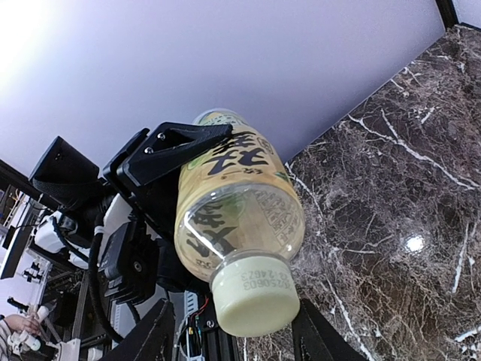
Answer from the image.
Operator: find the forward offset of the bottle from the fingertips along the tool axis
Use mm.
Robot: approx. 27 mm
Operator: How far apart are the fingertips and the pale yellow cap @ column 256, row 300? Use mm.
Robot: approx. 25 mm
Operator: Could you tell me how far to the left or right the bottle is from the fingers? Use mm.
Robot: right: 2 mm
Operator: Does the robot need to move its hand up or down, as its camera sees things, to point at the bottle?
Robot: up
